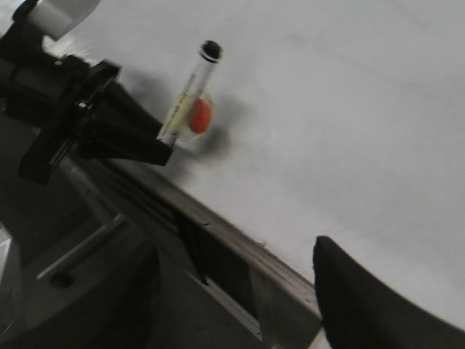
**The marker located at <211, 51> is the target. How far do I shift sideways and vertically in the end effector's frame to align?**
The in-plane displacement from the gripper axis to the marker located at <211, 51> amounts to 0.6in left and 2.3in up.

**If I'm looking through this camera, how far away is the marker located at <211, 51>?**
The camera is 10.3in from the marker located at <211, 51>.

